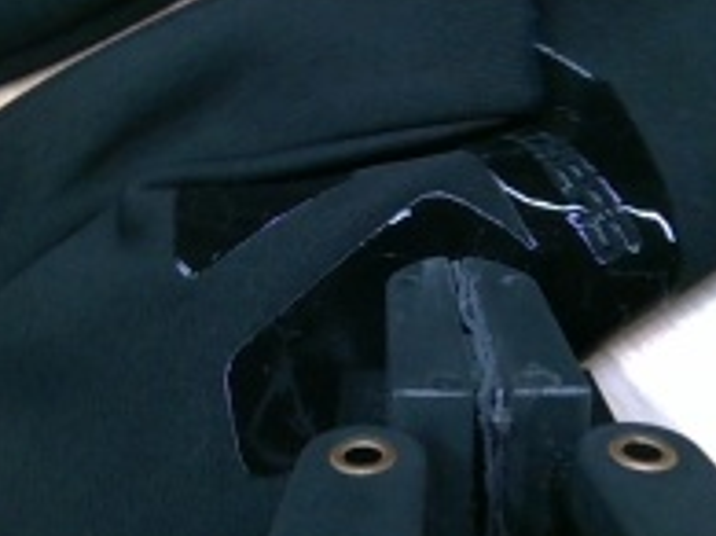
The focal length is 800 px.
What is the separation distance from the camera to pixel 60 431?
0.12 metres

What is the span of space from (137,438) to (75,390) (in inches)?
0.54

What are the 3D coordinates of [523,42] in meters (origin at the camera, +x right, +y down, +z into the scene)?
(0.028, -0.038, 0.132)

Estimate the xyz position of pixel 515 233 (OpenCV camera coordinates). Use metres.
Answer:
(0.022, -0.005, 0.112)

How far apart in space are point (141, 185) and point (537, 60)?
0.07m

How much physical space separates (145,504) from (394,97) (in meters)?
0.07

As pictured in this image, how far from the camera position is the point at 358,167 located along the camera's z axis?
0.13 m

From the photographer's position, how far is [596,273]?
10.7 centimetres

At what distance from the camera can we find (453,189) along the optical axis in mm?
118

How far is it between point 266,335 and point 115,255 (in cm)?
3.2

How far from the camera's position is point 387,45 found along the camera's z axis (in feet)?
0.45

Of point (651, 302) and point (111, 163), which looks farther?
point (111, 163)

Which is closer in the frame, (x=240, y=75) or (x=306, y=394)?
(x=306, y=394)

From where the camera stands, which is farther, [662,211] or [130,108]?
[130,108]

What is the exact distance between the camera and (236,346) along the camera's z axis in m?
0.12

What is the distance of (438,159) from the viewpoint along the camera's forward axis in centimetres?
12.2

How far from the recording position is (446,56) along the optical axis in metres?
0.13

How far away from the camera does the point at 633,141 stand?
11.6 cm

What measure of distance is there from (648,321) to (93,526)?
0.08m

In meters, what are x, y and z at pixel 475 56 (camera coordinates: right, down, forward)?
(0.020, -0.035, 0.131)

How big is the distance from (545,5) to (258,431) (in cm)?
8.7
